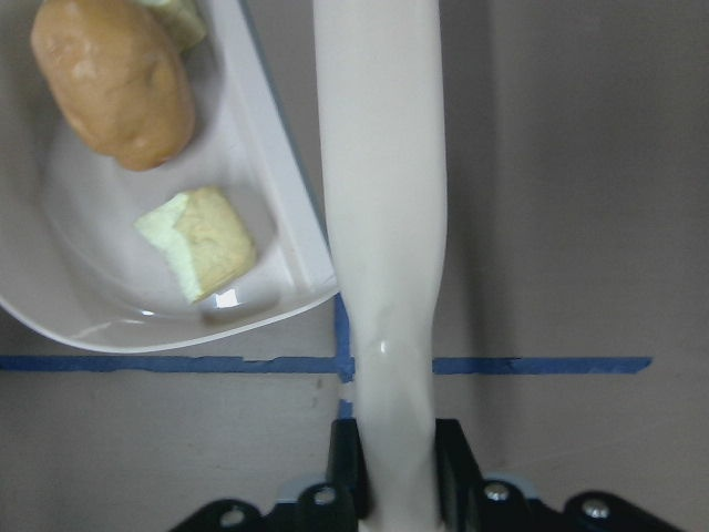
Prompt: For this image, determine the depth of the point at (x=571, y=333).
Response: 31.6 cm

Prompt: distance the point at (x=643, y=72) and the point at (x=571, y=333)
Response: 16.3 cm

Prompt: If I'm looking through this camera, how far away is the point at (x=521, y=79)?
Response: 31.1 cm

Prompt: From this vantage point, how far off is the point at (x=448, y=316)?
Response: 31.8 cm

